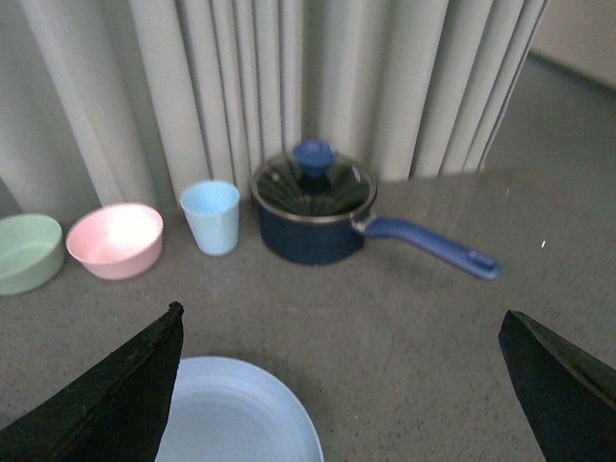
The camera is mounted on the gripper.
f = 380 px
Range to point (111, 121)?
50.6 cm
Quick one: depth of point (139, 161)?
56.6 cm
At what distance from the camera does the blue plate at (236, 414) appear?
36.8 cm
Report the depth value at point (136, 194).
59.1 cm
distance camera point (248, 246)
55.7 cm
At what distance from the camera does point (429, 326) appear?
46.2 cm
How much distance separates the camera from point (123, 44)?
46.1 cm
